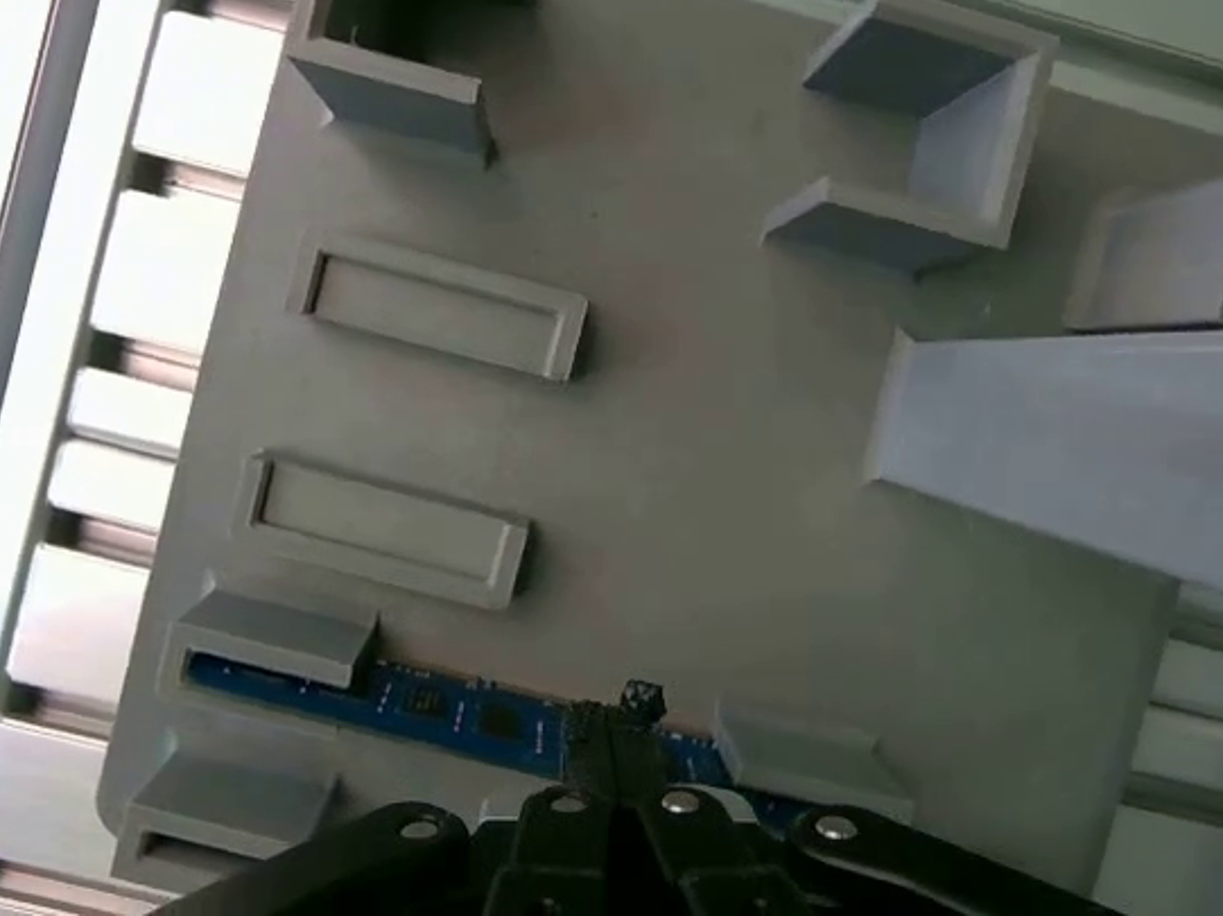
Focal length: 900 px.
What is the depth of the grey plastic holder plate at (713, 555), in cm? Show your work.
True size ≈ 21.6 cm
Edge pixels: (203, 357), (1170, 590)
Size in pixels = sqrt((1170 - 203)^2 + (590 - 357)^2) = 995 px
Depth = focal length * true size / size in pixels = 900 * 21.6 / 995 = 19.5 cm
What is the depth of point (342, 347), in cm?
18.8
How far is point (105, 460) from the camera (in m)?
0.195
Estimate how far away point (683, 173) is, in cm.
18.9
